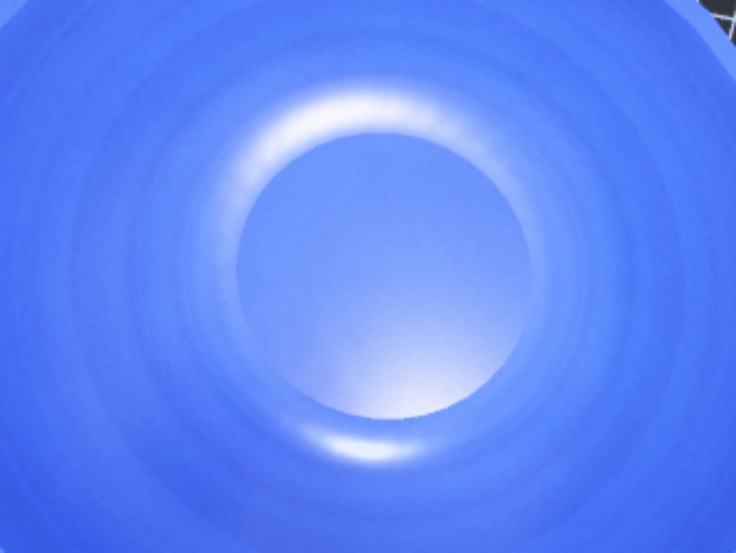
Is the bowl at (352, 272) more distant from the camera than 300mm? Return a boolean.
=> False
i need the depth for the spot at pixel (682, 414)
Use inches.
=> 7.1in
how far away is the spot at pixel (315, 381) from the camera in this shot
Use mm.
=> 211mm
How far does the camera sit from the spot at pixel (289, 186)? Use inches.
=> 7.9in
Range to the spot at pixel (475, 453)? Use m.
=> 0.209m
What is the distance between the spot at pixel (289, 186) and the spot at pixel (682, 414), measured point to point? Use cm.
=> 9.1cm
